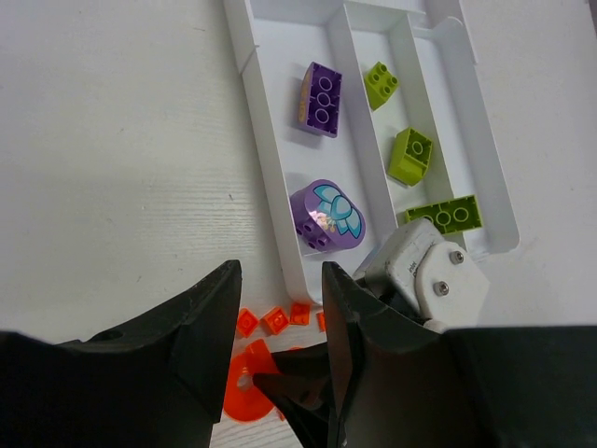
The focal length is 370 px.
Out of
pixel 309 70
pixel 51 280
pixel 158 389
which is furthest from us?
pixel 309 70

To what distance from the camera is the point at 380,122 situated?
37.2cm

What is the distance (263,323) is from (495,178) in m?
0.297

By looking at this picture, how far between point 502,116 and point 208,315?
50.5 cm

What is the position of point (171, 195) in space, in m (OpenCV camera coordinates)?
(-0.097, -0.025, 0.273)

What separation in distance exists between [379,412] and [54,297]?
0.785 ft

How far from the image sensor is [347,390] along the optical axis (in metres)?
0.085

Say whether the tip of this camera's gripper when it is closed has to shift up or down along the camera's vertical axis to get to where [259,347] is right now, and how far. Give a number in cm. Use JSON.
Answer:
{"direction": "down", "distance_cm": 7.0}

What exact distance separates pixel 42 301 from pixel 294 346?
0.582ft

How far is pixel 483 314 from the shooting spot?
1.291 ft

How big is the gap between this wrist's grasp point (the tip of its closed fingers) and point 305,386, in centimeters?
8.9

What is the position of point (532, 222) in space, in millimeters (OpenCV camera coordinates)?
(296, -8, 462)

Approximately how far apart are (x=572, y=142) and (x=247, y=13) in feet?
1.707

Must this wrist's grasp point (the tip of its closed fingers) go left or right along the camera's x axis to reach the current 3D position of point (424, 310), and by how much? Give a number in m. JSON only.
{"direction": "right", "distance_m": 0.050}

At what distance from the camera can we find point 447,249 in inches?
5.73

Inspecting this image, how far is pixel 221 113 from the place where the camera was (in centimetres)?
30.3

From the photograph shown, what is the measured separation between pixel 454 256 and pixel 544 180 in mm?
446

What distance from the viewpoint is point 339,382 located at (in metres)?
0.100

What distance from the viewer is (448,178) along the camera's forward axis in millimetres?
359

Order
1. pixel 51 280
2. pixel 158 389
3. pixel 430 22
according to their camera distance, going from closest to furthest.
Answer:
pixel 158 389 < pixel 51 280 < pixel 430 22

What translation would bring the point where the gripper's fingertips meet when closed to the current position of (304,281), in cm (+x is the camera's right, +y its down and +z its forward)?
(0.9, 2.2, 11.7)

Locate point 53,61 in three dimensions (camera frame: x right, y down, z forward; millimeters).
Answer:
(-174, -119, 255)

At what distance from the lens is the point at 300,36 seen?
0.347 meters

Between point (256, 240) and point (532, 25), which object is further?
point (532, 25)

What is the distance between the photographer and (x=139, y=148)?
26.9 centimetres

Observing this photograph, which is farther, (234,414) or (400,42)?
(400,42)

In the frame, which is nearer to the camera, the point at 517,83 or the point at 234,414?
the point at 234,414
